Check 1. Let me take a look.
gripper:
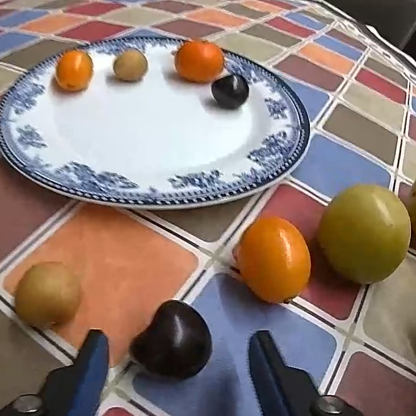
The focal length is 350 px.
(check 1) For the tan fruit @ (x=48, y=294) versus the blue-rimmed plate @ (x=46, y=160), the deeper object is the blue-rimmed plate.
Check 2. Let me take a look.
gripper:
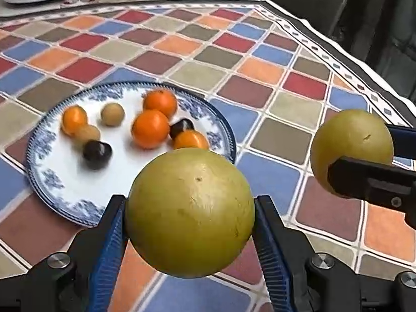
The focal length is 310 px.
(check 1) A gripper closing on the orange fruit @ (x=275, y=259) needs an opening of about 3.5 cm.
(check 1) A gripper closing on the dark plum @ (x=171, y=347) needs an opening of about 2.5 cm.
